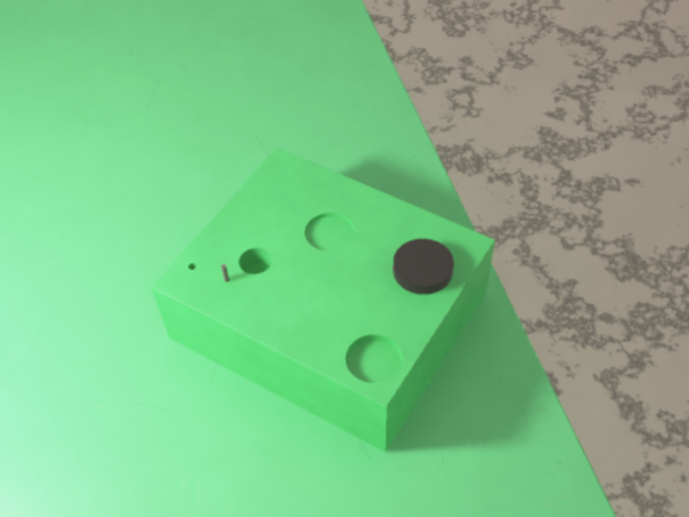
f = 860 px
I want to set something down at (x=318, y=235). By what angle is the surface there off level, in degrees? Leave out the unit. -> 0
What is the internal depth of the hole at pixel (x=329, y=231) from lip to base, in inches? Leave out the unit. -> 0.2
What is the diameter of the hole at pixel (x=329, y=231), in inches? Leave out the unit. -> 1.6
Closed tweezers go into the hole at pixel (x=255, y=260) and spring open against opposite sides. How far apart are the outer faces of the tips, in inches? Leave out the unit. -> 1.1
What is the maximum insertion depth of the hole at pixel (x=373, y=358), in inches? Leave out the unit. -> 0.3
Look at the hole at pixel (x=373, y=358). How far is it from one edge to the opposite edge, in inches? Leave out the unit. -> 1.7
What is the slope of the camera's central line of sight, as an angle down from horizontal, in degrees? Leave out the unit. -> 51
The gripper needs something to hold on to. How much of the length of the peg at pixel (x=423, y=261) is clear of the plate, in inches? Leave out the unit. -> 0.4
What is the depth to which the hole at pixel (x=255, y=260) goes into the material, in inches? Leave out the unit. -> 0.8
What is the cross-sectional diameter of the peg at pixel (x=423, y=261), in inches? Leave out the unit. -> 1.9
